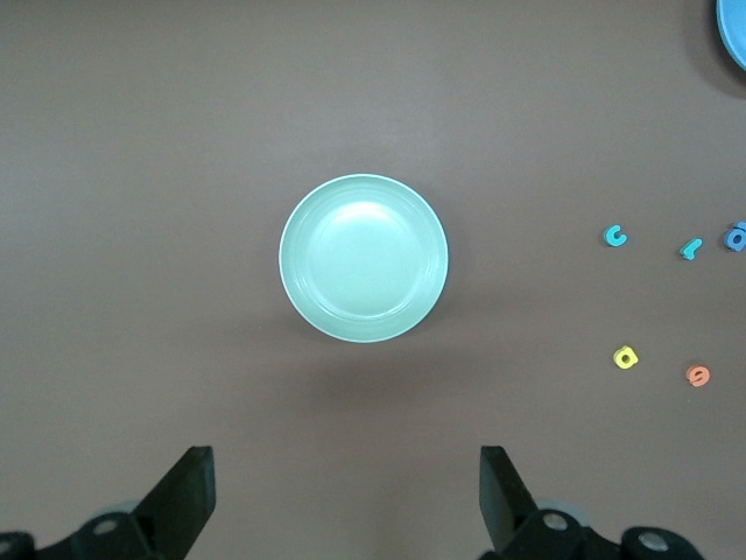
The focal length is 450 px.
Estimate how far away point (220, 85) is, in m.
0.522
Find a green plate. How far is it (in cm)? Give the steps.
Location: (364, 247)
Edges: (279, 258), (447, 258)
Size in pixels = 447 − 279 = 168 px
Physical size ≈ 19.7 cm
Distance = focal length × physical size / size in pixels = 450 × 19.7 / 168 = 52.8 cm
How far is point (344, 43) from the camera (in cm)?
51.5
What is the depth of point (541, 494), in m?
0.601
